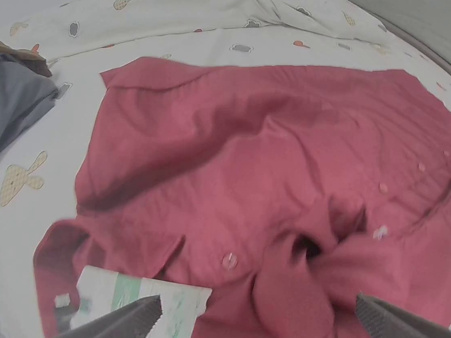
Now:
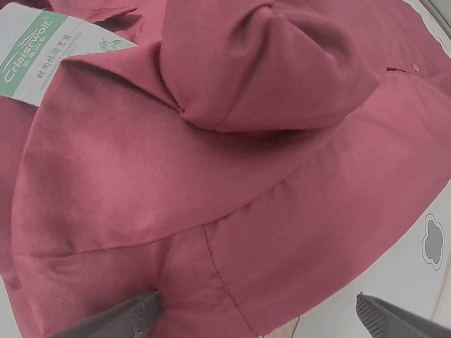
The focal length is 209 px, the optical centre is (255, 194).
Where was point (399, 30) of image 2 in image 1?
[397, 125]
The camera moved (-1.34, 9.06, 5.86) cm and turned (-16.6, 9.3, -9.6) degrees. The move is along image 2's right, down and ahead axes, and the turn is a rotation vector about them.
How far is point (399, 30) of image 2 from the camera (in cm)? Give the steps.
In image 1: (397, 125)
Lens distortion: too large to triangulate
Depth by eye ≈ 22.5 cm
